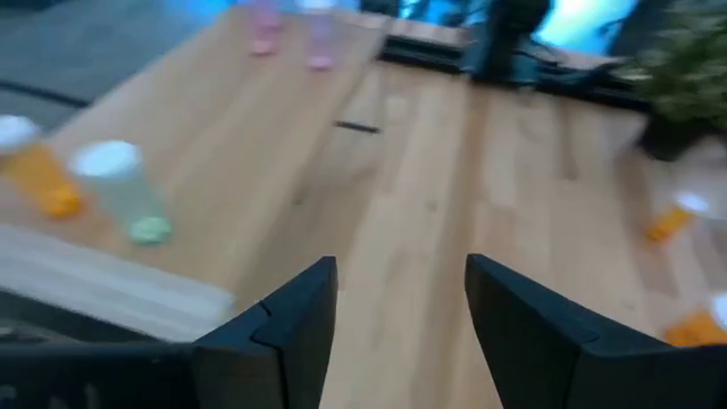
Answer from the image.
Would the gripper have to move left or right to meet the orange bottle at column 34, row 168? left
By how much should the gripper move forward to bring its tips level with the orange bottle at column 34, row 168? 10.1 cm
